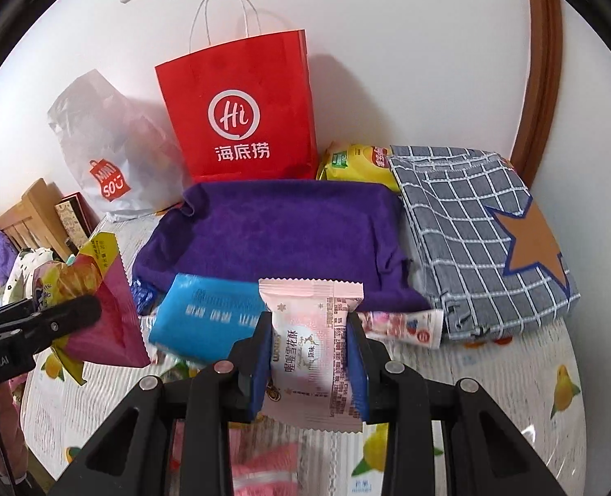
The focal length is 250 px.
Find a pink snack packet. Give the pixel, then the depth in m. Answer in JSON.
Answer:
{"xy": [314, 358], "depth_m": 0.103}

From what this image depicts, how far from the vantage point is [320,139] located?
1.532 feet

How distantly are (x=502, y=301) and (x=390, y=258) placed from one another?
6.02 inches

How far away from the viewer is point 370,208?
0.370 metres

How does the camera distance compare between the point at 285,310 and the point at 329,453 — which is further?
the point at 329,453

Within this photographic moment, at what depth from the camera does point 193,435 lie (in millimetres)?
46

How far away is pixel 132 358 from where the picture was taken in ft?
0.412

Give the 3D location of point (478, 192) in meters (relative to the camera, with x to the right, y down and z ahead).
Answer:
(0.289, -0.095, 0.343)

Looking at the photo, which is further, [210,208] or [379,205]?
[210,208]

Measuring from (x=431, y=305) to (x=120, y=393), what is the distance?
1.280 ft

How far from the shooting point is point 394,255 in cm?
27.3

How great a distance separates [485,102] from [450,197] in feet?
0.836

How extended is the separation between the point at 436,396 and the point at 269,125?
370mm

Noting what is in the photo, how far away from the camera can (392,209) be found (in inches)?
13.13

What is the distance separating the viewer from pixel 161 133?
0.389 meters

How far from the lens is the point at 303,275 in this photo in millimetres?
307

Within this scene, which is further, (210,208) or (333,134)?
(333,134)

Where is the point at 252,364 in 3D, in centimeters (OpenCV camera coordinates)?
(-1.8, 4.0, 7.9)
